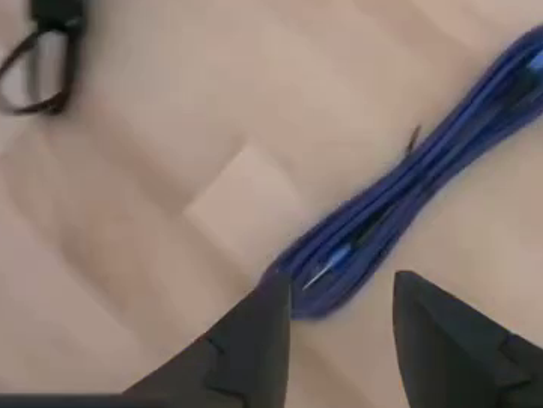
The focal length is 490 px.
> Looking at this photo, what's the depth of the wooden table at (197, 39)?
22 cm
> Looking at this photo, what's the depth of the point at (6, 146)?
23 cm
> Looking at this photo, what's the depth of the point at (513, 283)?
20 cm
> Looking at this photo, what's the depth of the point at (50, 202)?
22 cm
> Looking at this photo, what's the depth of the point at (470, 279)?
20 cm
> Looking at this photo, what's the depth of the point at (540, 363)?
6 cm
